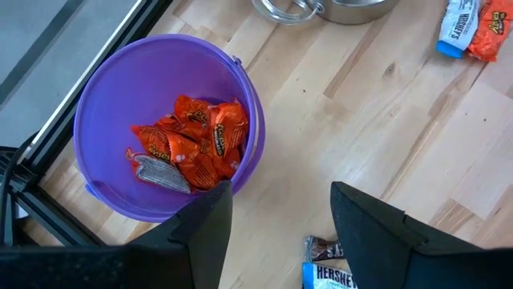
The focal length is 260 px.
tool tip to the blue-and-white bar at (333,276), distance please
Roughly 0.21 metres

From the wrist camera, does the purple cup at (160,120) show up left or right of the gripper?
Left

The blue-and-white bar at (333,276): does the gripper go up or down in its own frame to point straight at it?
Down

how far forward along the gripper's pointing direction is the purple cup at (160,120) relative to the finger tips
Roughly 0.18 metres

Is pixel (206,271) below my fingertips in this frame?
Yes

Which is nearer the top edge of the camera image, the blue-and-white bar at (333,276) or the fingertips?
The fingertips

